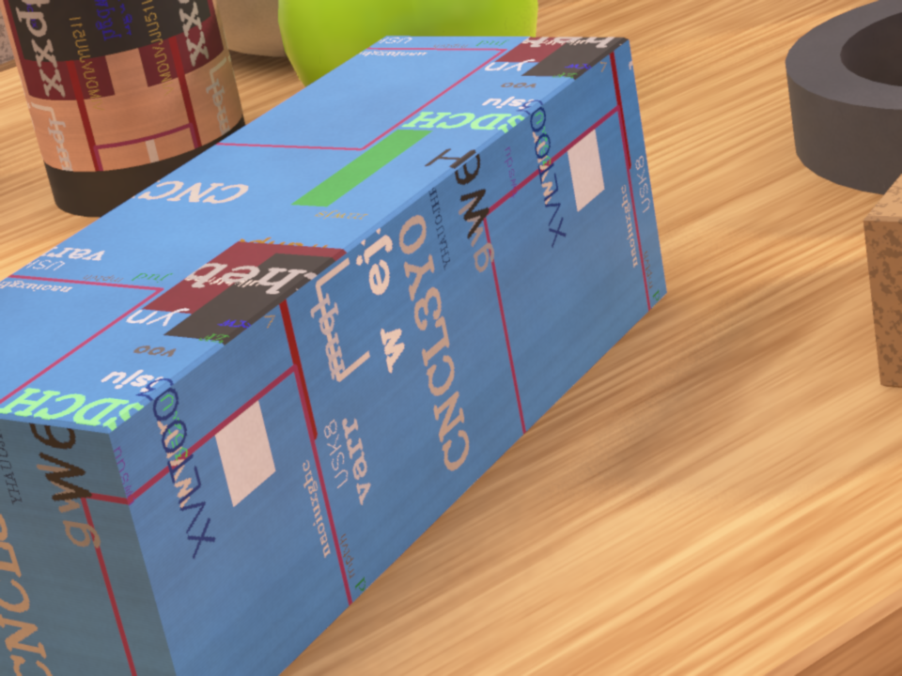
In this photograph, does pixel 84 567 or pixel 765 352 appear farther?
pixel 765 352

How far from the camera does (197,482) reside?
364 millimetres

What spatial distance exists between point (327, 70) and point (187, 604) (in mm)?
287

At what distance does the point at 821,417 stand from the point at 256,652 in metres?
0.13

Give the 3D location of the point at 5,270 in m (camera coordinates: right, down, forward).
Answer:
(-0.128, -0.019, 0.608)

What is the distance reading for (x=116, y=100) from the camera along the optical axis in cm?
61.6

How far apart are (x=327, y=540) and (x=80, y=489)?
6.0cm

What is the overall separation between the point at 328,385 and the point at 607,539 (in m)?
0.06

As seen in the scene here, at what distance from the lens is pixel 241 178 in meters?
0.44

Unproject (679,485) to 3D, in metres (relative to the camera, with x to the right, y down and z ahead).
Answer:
(0.046, 0.030, 0.427)

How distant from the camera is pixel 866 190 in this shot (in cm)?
54.6

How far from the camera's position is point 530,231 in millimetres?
453

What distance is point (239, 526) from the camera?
0.38 metres

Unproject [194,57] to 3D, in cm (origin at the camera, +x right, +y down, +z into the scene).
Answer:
(-7.6, -8.3, 62.4)

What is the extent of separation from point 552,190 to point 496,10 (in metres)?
0.17

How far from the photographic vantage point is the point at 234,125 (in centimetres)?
64.3

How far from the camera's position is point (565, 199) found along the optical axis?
0.47 meters

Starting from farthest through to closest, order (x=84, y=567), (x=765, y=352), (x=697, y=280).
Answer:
(x=697, y=280), (x=765, y=352), (x=84, y=567)

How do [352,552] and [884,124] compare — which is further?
[884,124]

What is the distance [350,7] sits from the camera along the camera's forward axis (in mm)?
610

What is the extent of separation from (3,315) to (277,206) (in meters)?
0.06

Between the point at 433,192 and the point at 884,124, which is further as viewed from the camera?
the point at 884,124

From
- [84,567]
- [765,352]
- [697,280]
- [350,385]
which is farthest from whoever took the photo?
[697,280]
